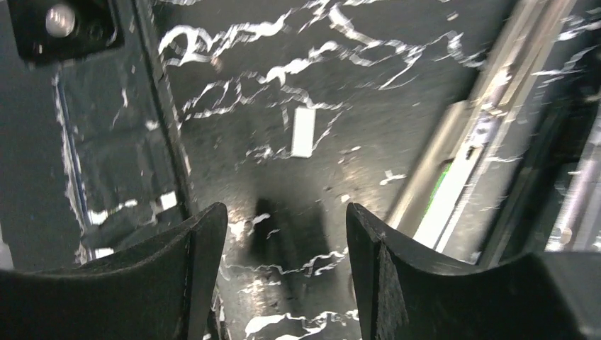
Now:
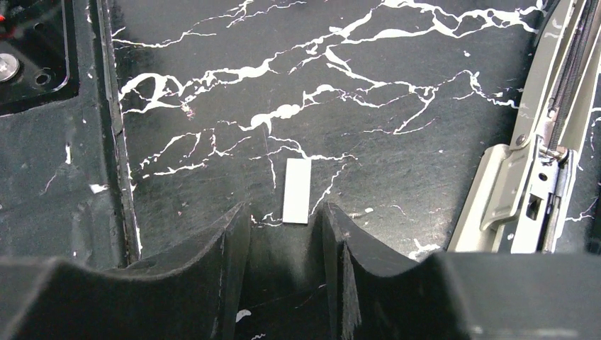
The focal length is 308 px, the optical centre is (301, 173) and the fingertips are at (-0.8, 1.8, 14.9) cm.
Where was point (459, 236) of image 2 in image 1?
[419, 169]
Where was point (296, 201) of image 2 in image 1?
[302, 141]
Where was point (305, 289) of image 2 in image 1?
[306, 202]
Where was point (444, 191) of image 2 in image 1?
[413, 136]
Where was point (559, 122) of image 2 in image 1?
[510, 85]
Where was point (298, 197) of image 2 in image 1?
[303, 138]
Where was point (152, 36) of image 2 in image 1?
out of view
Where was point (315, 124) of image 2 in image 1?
[319, 79]
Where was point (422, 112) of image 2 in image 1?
[405, 71]
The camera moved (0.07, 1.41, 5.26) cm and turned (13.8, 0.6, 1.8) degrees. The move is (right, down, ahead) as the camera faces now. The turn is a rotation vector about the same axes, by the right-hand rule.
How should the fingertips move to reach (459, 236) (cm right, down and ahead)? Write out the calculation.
In image 1: (419, 169)
Lens distortion: small
With the camera's turn undone = (419, 169) rotated by (-13.8, -0.6, -1.8) degrees = (419, 240)
Shift in x = 419 - 459 = -40 px
Pixels from centre = 419 - 301 = 118 px
Depth = (focal length * move right - pixels from centre * move ahead) / shift = (308 * 0.07 - 118 * 5.26) / (-40) = (21.56 - 620.68) / (-40) = -599.12 / (-40) = 15.0 cm
Right of the camera = (x - centre x) * depth / focal length = (459 - 301) * 15.0 / 308 = 7.7 cm
Down from the camera = (y - centre y) * depth / focal length = (236 - 173) * 15.0 / 308 = 3.1 cm
From the fingertips = (right, down, depth) - fingertips = (7.7, 3.1, 15.0) - (-0.8, 1.8, 14.9) = (8.5, 1.3, 0.1) cm
Between the fingers? no
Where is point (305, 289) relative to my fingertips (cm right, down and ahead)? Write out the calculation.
In image 1: (306, 202)
Lens distortion: small
With the camera's turn undone = (306, 202) rotated by (-13.8, -0.6, -1.8) degrees = (305, 280)
Shift in y = 280 - 289 = -9 px, too small to triangulate
Estimated depth ≈ 14.2 cm
Right of the camera = (x - centre x) * depth / focal length = (305 - 301) * 14.2 / 308 = 0.2 cm
Down from the camera = (y - centre y) * depth / focal length = (289 - 173) * 14.2 / 308 = 5.3 cm
From the fingertips = (right, down, depth) - fingertips = (0.2, 5.3, 14.2) - (-0.8, 1.8, 14.9) = (1.0, 3.5, -0.7) cm
Between the fingers? maybe
